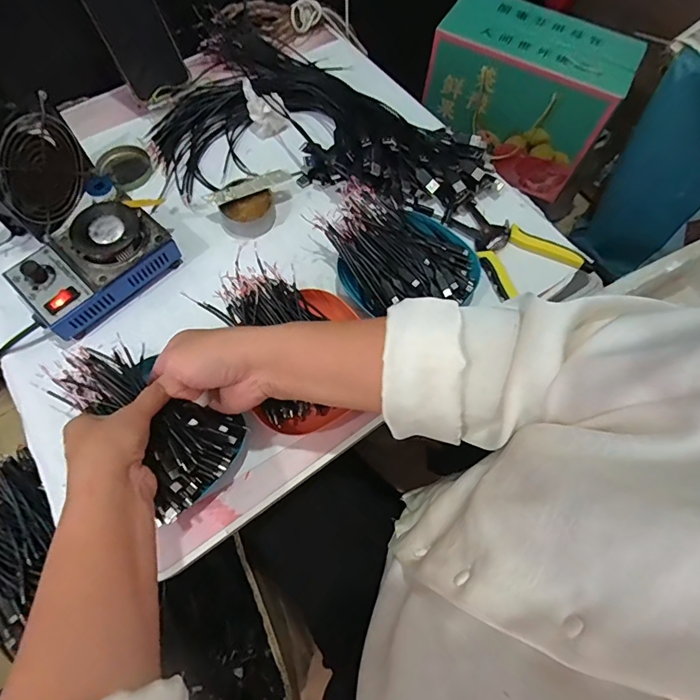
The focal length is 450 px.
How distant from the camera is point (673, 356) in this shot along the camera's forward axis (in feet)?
0.76

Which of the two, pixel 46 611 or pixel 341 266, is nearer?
pixel 46 611

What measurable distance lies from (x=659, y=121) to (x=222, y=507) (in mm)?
866

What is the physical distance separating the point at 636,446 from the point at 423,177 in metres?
0.40

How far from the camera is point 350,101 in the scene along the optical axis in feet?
1.93

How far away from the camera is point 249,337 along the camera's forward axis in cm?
32.8

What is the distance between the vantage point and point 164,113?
23.28 inches

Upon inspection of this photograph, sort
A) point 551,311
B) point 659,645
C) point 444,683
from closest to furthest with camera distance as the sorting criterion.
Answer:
point 659,645 → point 444,683 → point 551,311

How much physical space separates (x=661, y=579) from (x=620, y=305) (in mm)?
185

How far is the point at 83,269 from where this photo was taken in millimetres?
458

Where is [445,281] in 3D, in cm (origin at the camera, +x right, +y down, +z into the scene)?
(9.9, -7.1, 46.0)

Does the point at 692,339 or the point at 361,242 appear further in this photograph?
the point at 361,242

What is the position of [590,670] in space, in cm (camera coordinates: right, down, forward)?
(10.2, 13.6, 18.9)

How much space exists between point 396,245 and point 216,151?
28.2 cm

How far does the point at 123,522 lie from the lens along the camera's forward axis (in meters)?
0.28

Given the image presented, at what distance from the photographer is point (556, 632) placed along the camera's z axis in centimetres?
20.7

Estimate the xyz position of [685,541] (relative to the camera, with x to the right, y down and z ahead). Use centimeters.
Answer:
(13.1, 7.5, 17.4)

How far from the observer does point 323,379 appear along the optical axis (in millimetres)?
328

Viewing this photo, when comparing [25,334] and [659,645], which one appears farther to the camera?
[25,334]

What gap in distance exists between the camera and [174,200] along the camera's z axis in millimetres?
544

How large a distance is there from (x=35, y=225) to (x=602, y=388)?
57.4 cm

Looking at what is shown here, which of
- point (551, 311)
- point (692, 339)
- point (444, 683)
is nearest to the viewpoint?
point (444, 683)

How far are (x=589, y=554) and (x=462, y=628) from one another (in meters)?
0.08
